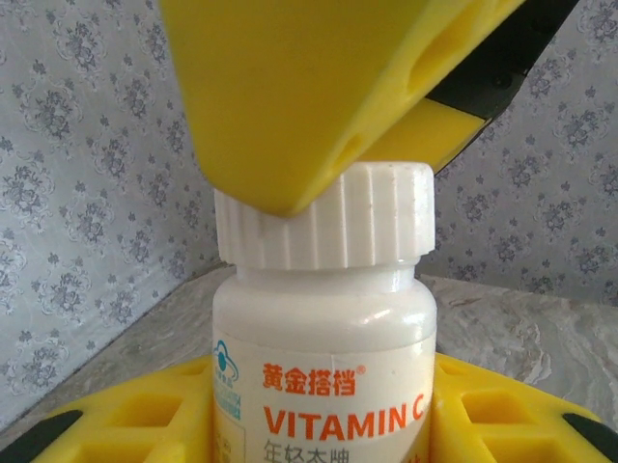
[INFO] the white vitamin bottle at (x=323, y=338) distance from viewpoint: 57 millimetres
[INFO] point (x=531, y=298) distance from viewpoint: 547 millimetres
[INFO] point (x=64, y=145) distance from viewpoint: 421 millimetres
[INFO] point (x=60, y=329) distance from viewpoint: 443 millimetres
